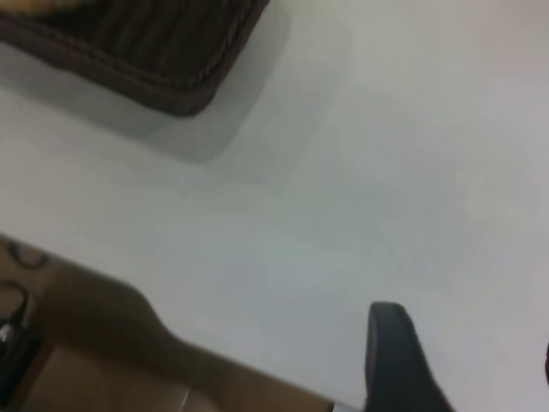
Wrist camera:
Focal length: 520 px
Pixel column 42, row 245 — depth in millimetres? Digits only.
429
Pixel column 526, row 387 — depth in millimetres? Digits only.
407
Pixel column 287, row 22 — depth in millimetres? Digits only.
526
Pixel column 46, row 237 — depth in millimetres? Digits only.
432
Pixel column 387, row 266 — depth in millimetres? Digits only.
437
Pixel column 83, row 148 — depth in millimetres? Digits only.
463
